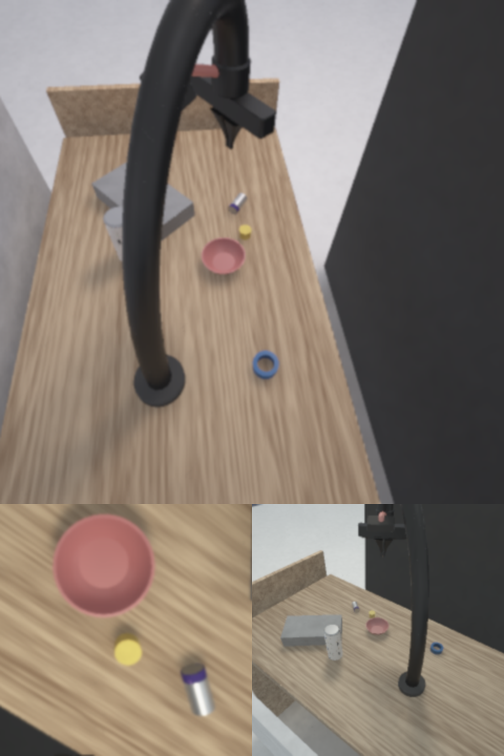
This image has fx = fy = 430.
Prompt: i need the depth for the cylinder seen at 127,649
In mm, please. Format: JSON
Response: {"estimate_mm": 441}

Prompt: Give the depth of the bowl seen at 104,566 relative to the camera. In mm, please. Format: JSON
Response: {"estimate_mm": 433}

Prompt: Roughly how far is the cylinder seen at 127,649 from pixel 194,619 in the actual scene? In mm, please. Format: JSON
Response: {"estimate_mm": 77}

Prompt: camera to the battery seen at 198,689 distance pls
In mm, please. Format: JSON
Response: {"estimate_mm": 455}

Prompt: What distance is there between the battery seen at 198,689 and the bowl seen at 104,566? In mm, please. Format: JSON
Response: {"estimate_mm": 159}

